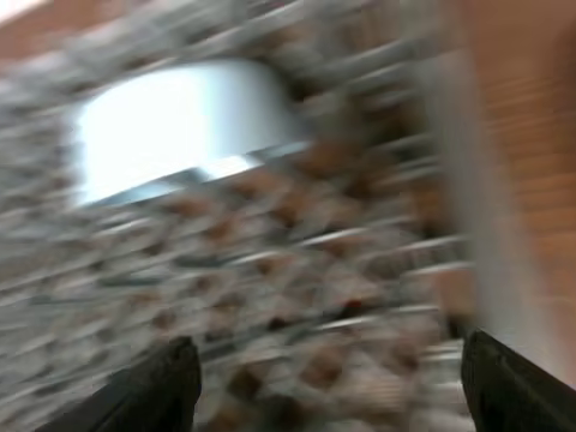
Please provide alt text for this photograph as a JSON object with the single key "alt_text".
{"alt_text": "A pale, rounded object resting on a grey lattice rack above a brown surface"}
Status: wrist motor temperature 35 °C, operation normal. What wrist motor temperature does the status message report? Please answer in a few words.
35 °C
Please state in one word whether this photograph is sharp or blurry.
Blurry
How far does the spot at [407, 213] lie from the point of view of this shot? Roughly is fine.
0.25 m
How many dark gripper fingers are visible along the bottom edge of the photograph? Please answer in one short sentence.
Two dark gripper fingers are visible along the bottom edge.
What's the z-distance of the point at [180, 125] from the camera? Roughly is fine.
0.21 m
